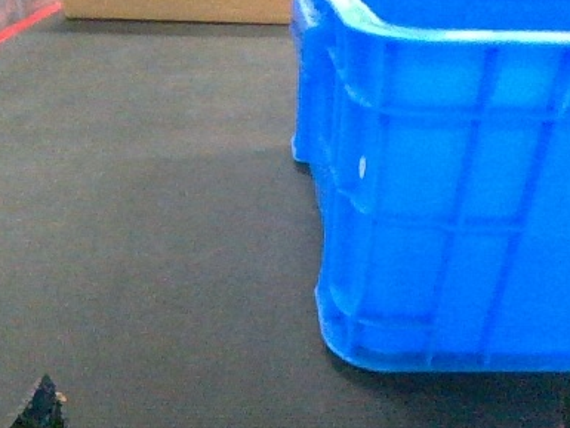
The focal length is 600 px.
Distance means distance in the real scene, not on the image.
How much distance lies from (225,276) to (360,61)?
183 mm

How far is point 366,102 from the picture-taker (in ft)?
0.783

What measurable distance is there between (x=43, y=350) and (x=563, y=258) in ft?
0.855

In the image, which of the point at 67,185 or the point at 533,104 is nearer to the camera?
the point at 533,104

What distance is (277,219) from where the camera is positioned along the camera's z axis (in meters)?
0.448

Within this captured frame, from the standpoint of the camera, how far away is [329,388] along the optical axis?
295mm

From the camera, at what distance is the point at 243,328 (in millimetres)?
333

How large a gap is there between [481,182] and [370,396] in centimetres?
11.7

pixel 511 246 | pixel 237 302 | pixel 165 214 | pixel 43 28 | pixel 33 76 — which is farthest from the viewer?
pixel 43 28

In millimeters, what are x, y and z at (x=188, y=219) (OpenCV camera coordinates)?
(-71, 4, 444)

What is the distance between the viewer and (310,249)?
410mm

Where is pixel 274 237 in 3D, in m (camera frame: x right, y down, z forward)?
(-0.007, 0.017, 0.424)

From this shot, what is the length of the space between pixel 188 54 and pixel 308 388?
729 millimetres

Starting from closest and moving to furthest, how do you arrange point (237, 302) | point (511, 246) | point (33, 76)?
point (511, 246)
point (237, 302)
point (33, 76)

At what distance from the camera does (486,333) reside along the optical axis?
288 mm

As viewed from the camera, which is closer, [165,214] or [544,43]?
[544,43]

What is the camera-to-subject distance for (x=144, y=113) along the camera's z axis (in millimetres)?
674

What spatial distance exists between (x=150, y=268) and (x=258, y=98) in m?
0.398

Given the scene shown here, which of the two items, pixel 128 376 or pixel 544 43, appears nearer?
pixel 544 43

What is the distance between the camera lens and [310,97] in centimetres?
46.5

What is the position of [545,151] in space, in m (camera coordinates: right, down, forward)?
(0.102, -0.024, 0.242)

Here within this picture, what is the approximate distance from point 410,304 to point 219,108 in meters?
0.466

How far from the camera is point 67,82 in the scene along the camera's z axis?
30.76 inches
